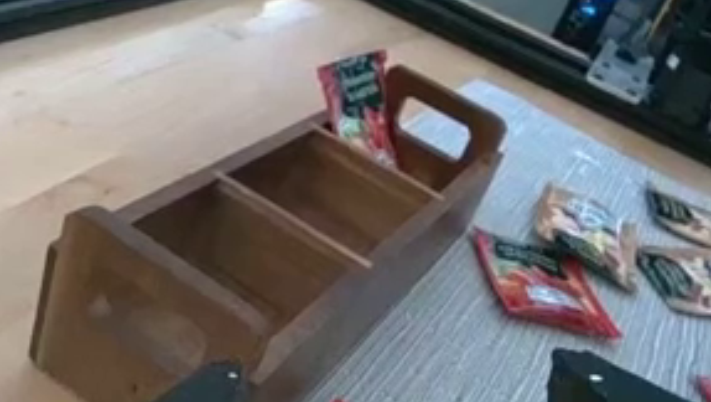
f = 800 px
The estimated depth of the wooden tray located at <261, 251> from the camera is 30.0cm.
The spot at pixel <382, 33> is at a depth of 69.7cm.
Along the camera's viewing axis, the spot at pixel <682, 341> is 42.4cm out.
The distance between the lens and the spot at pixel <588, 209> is 51.3cm.
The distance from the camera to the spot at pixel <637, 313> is 43.3cm.
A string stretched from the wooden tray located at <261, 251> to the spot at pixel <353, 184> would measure 7.6cm.
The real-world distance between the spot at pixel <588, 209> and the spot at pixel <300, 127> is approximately 23.1cm.
